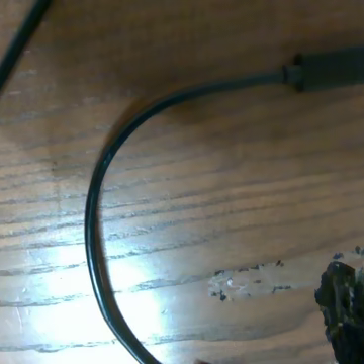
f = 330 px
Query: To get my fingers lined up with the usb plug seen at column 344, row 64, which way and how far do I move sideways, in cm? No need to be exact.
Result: 7 cm to the right
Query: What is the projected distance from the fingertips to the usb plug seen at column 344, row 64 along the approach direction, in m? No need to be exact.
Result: ~0.06 m
